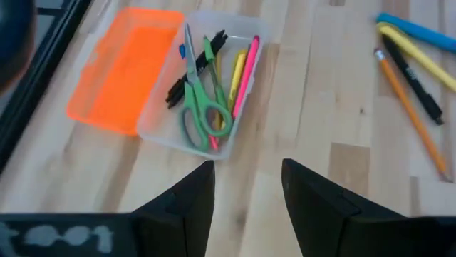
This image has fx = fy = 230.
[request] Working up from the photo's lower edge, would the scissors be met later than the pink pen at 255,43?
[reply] no
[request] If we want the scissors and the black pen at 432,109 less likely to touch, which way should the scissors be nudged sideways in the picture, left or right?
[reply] left
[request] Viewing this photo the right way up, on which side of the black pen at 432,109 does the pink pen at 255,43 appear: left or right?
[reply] left
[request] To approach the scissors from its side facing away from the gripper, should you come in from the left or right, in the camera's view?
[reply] left
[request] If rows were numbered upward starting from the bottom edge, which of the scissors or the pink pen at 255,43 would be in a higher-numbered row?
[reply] the pink pen
